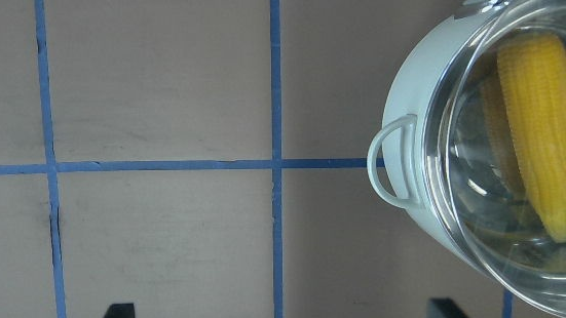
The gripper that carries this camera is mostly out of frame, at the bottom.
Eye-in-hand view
What lateral and vertical jog brings the TCP onto the line toward the lid?
Options: 227 mm to the left, then 53 mm up | 227 mm to the right, then 53 mm down | 227 mm to the right, then 53 mm up | 227 mm to the left, then 53 mm down
227 mm to the right, then 53 mm up
how far do my fingers have to go to hit the corn at (530,57), each way
Options: 218 mm to the left, then 100 mm down, then 227 mm forward | 218 mm to the left, then 100 mm up, then 227 mm forward | 218 mm to the right, then 100 mm down, then 227 mm forward | 218 mm to the right, then 100 mm up, then 227 mm forward
218 mm to the right, then 100 mm up, then 227 mm forward
how much to nudge the hand left or right for the pot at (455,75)
Options: 144 mm to the left | 144 mm to the right
144 mm to the right
Estimate how much forward motion is left before the fingertips draw level with the lid.
Options: 63 mm | 132 mm | 566 mm | 273 mm
273 mm
